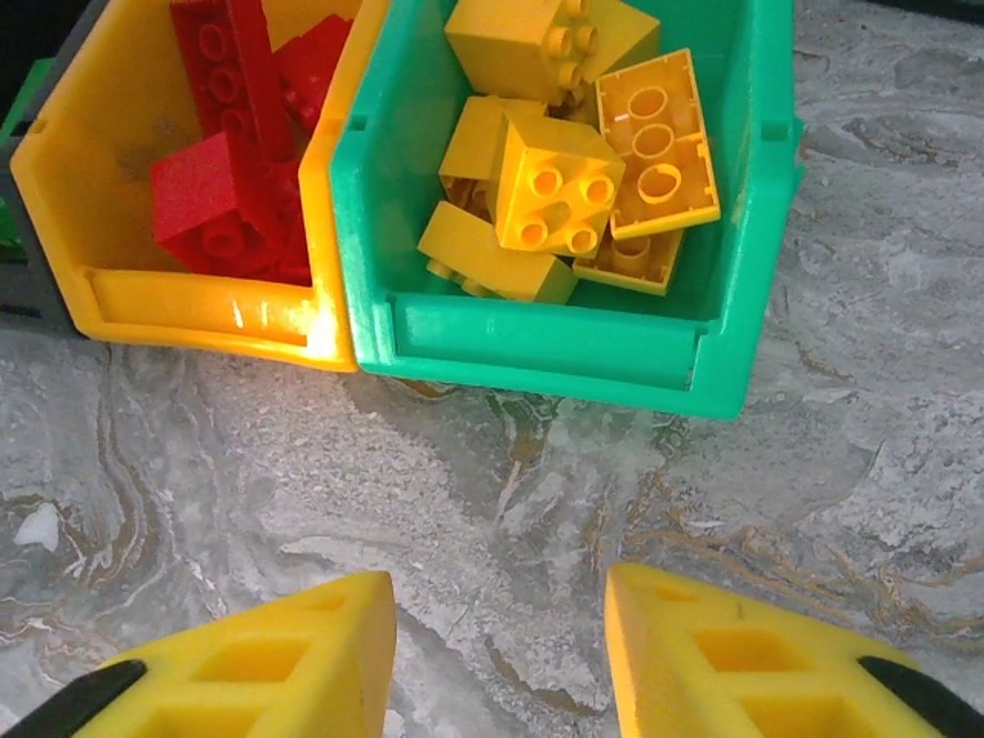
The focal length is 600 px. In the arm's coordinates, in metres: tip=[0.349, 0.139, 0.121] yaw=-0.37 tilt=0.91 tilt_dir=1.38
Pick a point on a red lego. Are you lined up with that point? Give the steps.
Red lego: at (223, 39)
Where the gripper would land if lowered straight down: (574, 627)
Gap right in the image ≈ -0.120 m
Gap up in the image ≈ 0.220 m
Image right, in the arm's axes = (cos(yaw), sin(yaw)) = (cos(-0.37), sin(-0.37)) = (0.932, -0.362)
Image up, in the arm's axes = (-sin(yaw), cos(yaw)) = (0.362, 0.932)
Move = gap right × image right + gap up × image up = -0.120 × (0.932, -0.362) + 0.220 × (0.362, 0.932) = (-0.032, 0.248) m
Goal = tip + move = (0.349, 0.139) + (-0.032, 0.248) = (0.317, 0.387) m
Length of the move = √((-0.032)² + 0.248²) = 0.250 m
Lined up (within 0.02 m)? 0.250 ≥ 0.02, so no
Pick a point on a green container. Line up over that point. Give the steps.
Green container: at (674, 352)
Where the gripper would land if lowered straight down: (574, 627)
Gap right in the image ≈ 0.037 m
Gap up in the image ≈ 0.067 m
Image right, in the arm's axes = (cos(yaw), sin(yaw)) = (cos(-0.37), sin(-0.37)) = (0.932, -0.362)
Image up, in the arm's axes = (-sin(yaw), cos(yaw)) = (0.362, 0.932)
Move = gap right × image right + gap up × image up = 0.037 × (0.932, -0.362) + 0.067 × (0.362, 0.932) = (0.059, 0.049) m
Goal = tip + move = (0.349, 0.139) + (0.059, 0.049) = (0.408, 0.188) m
Length of the move = √(0.059² + 0.049²) = 0.077 m
Lined up before the move (within 0.02 m)? 0.077 ≥ 0.02, so no
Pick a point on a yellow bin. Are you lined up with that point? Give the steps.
Yellow bin: at (117, 114)
Where the gripper would land if lowered straight down: (574, 627)
Gap right in the image ≈ -0.154 m
Gap up in the image ≈ 0.181 m
Image right, in the arm's axes = (cos(yaw), sin(yaw)) = (cos(-0.37), sin(-0.37)) = (0.932, -0.362)
Image up, in the arm's axes = (-sin(yaw), cos(yaw)) = (0.362, 0.932)
Move = gap right × image right + gap up × image up = -0.154 × (0.932, -0.362) + 0.181 × (0.362, 0.932) = (-0.078, 0.224) m
Goal = tip + move = (0.349, 0.139) + (-0.078, 0.224) = (0.271, 0.363) m
Length of the move = √((-0.078)² + 0.224²) = 0.237 m
Lined up (within 0.02 m)? 0.237 ≥ 0.02, so no
